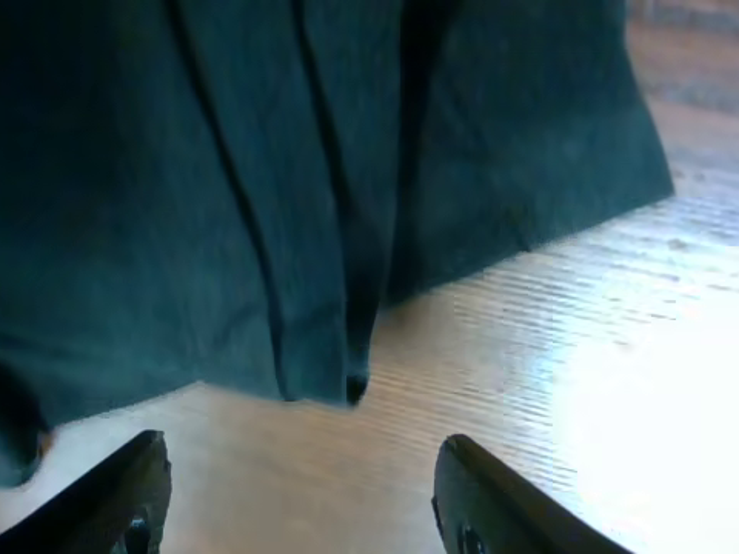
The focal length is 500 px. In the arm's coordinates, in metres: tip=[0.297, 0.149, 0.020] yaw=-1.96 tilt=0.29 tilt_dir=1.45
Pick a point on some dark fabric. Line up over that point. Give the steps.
Dark fabric: at (200, 202)
Going straight down, the gripper lands at: (333, 370)
Error right in the image ~ -0.031 m
Error up in the image ~ 0.037 m
Image right, in the arm's axes = (cos(yaw), sin(yaw)) = (cos(-1.96), sin(-1.96)) = (-0.379, -0.925)
Image up, in the arm's axes = (-sin(yaw), cos(yaw)) = (0.925, -0.379)
Move = error right * image right + error up * image up = -0.031 * (-0.379, -0.925) + 0.037 * (0.925, -0.379) = (0.046, 0.015) m
New position = tip + move = (0.297, 0.149) + (0.046, 0.015) = (0.343, 0.164) m
Distance to move = sqrt(0.046**2 + 0.015**2) = 0.048 m
Lined up before the move (within 0.02 m)? 0.048 >= 0.02, so no
